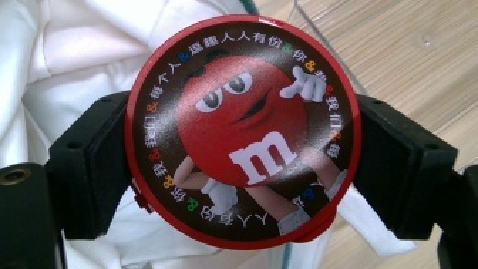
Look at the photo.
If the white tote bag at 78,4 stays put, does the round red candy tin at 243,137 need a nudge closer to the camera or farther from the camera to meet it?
Farther.
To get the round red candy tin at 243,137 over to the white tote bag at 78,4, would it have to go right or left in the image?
Left.
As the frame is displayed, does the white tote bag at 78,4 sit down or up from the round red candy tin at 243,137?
Up.
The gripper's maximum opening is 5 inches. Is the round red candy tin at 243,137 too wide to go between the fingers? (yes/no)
No.
